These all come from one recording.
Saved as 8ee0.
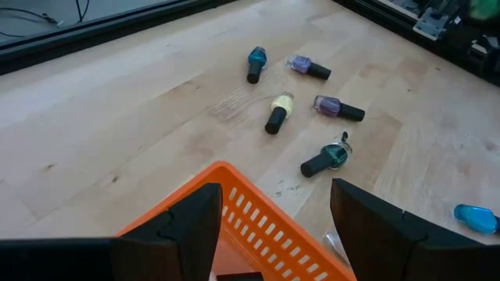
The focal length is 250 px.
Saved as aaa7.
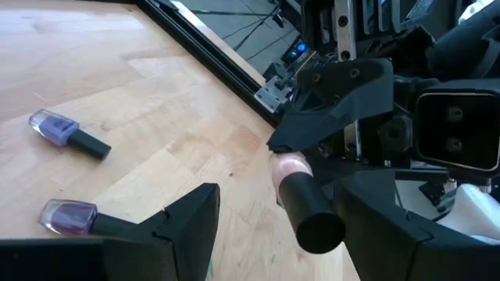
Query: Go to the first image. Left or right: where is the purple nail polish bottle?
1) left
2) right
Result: 2
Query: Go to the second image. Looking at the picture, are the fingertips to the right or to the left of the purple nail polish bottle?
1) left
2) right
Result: 2
